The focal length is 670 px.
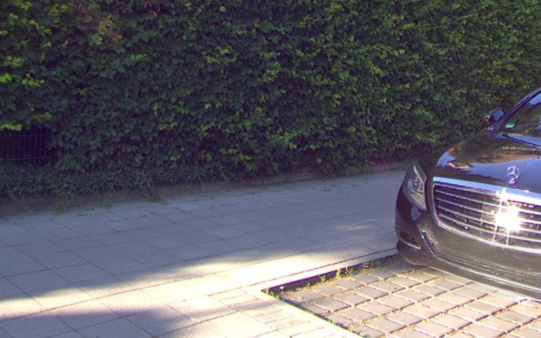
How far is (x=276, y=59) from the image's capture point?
284 inches

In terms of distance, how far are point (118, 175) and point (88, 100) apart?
760 mm

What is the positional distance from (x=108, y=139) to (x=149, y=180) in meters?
0.62

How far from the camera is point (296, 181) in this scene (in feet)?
26.3

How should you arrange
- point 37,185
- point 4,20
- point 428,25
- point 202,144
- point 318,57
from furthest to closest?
point 428,25, point 318,57, point 202,144, point 37,185, point 4,20

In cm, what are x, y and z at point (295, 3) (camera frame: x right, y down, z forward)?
(28, -175, 723)

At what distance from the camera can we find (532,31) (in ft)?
38.0

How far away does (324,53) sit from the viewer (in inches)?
309

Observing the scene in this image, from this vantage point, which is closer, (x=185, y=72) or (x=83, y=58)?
(x=83, y=58)

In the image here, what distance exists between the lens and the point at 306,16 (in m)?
7.36

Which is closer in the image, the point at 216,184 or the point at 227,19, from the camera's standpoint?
the point at 227,19

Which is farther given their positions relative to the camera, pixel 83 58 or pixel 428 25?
pixel 428 25

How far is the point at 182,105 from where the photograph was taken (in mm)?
6547

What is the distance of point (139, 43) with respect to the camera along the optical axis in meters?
6.10

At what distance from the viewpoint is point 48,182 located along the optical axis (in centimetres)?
587

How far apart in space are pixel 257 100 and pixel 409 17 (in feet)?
9.63

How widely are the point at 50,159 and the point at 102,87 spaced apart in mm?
878

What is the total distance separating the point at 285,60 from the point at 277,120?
68 centimetres

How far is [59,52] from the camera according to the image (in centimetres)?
571

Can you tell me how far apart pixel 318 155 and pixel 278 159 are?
0.67 metres

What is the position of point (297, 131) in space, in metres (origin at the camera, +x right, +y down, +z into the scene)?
(0.29, -0.41, 7.47)

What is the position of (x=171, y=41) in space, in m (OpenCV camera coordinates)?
(-0.97, -1.20, 6.38)

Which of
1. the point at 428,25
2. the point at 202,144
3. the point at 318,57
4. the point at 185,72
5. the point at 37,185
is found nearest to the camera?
the point at 37,185
